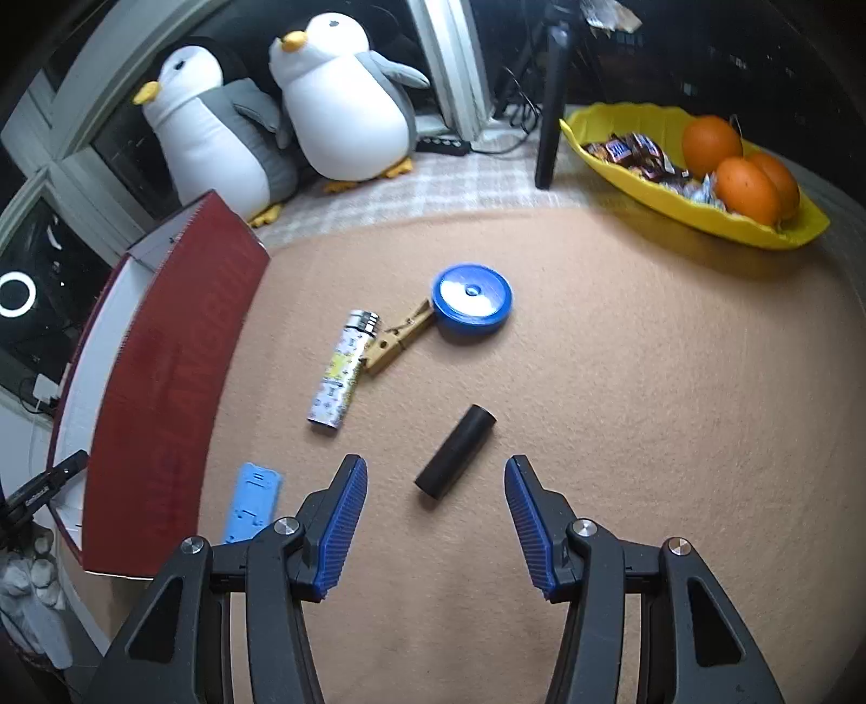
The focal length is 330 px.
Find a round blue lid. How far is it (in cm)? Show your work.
Pixel: (470, 297)
Edge pixels: (431, 298), (511, 298)
Size in pixels = 511 − 431 = 80 px
Actual size ≈ 4.9 cm
Depth = focal length × actual size / size in pixels = 330 × 4.9 / 80 = 20.2 cm
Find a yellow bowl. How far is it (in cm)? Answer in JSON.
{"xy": [594, 123], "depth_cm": 22.9}
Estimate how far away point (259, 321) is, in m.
0.262
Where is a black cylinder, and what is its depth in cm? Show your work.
Pixel: (443, 470)
Edge pixels: (425, 493), (487, 411)
Size in pixels = √((487 − 425)² + (493 − 411)²) = 103 px
Actual size ≈ 5.1 cm
Depth = focal length × actual size / size in pixels = 330 × 5.1 / 103 = 16.3 cm
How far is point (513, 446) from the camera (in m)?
0.172
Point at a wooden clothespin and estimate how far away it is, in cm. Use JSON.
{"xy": [392, 340], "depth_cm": 20.3}
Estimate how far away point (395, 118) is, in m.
0.255
